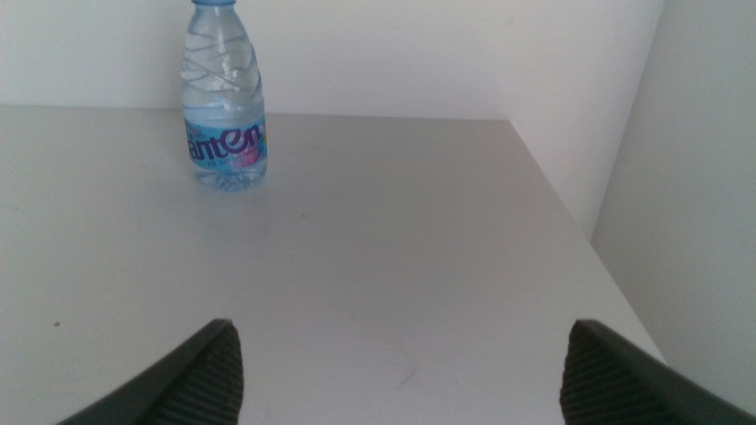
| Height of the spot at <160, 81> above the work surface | 4.6 cm |
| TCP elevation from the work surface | 14.4 cm |
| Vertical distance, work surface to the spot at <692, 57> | 11.0 cm |
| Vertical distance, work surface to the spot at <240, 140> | 5.2 cm |
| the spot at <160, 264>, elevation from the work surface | 0.0 cm |
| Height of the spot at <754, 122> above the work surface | 8.3 cm |
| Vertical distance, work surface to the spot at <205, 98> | 8.7 cm |
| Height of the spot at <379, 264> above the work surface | 0.0 cm |
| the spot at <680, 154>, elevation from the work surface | 1.5 cm |
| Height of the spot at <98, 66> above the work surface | 6.1 cm |
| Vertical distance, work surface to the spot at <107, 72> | 5.5 cm |
